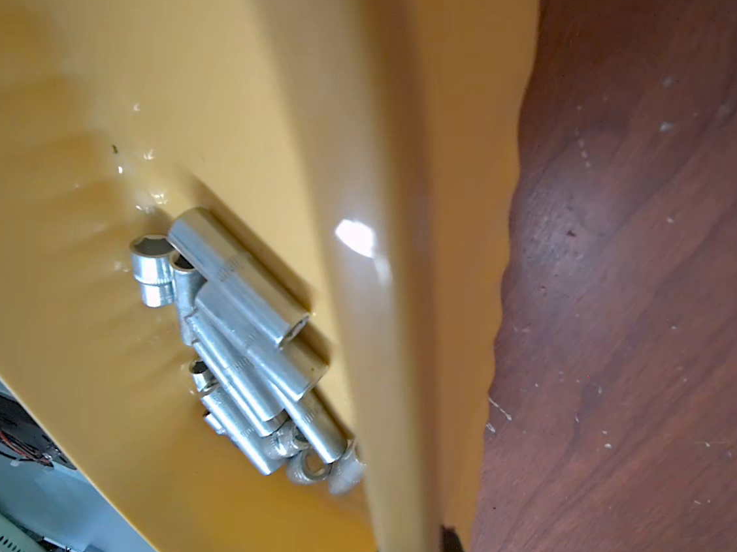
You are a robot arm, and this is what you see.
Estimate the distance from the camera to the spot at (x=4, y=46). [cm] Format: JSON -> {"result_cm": 15.1}
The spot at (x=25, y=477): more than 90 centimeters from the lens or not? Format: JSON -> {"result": false}
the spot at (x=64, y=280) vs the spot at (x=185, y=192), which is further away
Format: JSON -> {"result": "spot at (x=64, y=280)"}
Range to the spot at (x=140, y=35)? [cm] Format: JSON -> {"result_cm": 13.3}
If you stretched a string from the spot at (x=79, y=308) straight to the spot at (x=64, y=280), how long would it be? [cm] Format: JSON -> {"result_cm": 1.3}
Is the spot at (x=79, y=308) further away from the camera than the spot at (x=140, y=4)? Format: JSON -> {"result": true}
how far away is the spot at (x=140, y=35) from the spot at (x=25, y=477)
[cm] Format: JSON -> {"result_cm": 58.1}
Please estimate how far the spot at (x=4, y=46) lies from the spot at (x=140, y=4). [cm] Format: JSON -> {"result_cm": 5.5}
